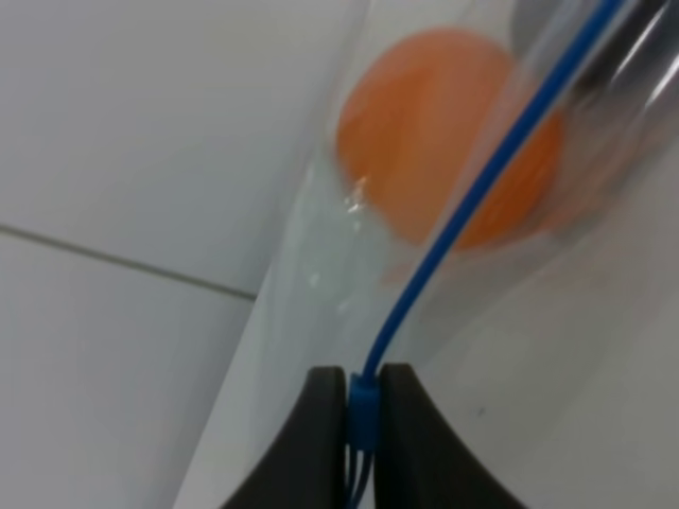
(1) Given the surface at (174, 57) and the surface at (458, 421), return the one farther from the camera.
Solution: The surface at (174, 57) is further away.
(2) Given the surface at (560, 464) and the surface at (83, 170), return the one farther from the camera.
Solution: The surface at (83, 170) is further away.
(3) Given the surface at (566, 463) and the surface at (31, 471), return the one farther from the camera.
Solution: The surface at (31, 471) is further away.
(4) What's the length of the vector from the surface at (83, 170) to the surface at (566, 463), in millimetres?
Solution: Estimated: 348 mm.
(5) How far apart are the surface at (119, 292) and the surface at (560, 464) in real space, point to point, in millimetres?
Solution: I'd say 346 mm.
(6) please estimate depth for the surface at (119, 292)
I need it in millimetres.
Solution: I'd estimate 447 mm.
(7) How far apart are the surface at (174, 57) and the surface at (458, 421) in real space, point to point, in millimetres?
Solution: Around 306 mm.
